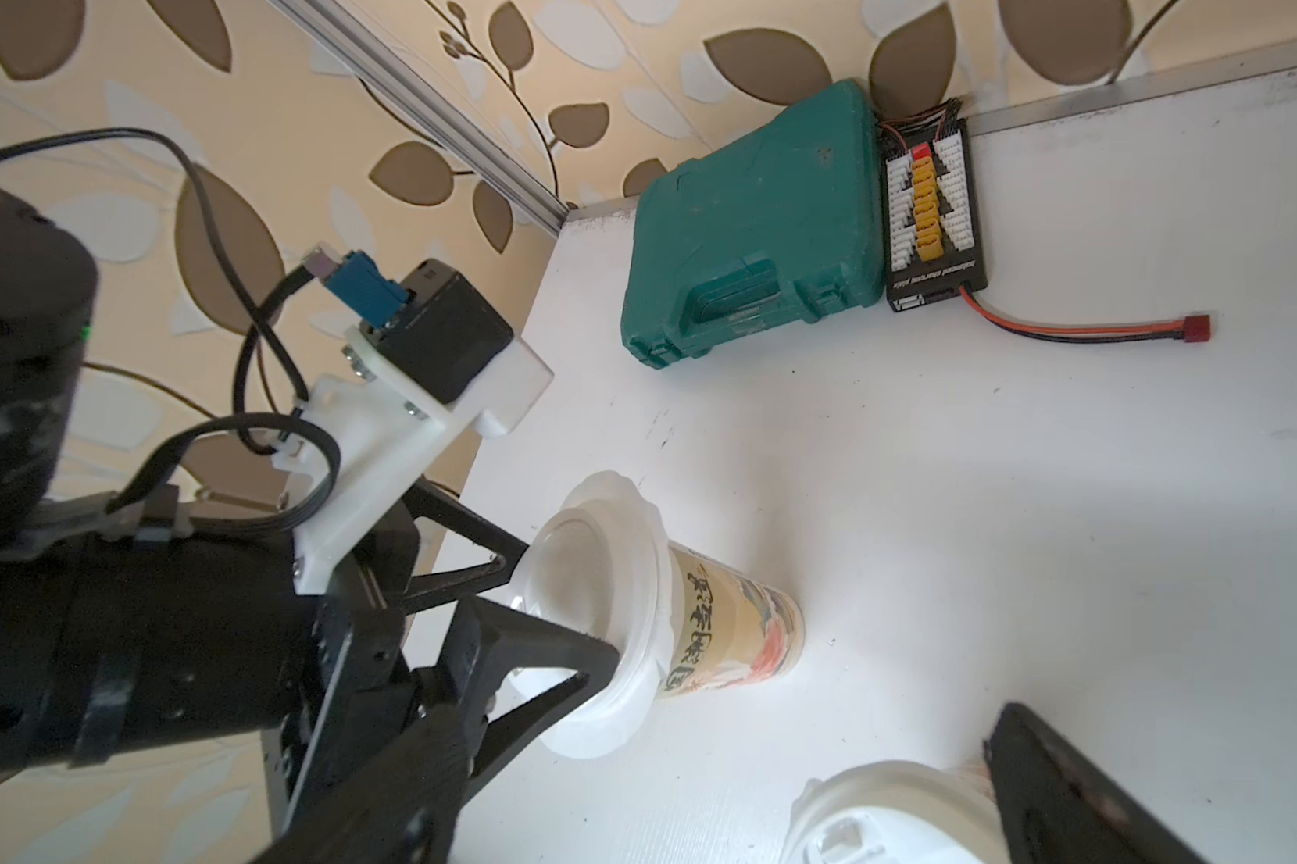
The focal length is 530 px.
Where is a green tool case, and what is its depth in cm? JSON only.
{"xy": [761, 225], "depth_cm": 44.4}
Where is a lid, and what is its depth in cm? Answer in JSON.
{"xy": [896, 833], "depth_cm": 14.7}
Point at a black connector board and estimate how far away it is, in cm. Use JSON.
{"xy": [922, 280], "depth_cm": 38.8}
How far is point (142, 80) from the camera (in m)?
0.473
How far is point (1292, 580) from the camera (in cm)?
24.7
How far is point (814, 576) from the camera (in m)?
0.375
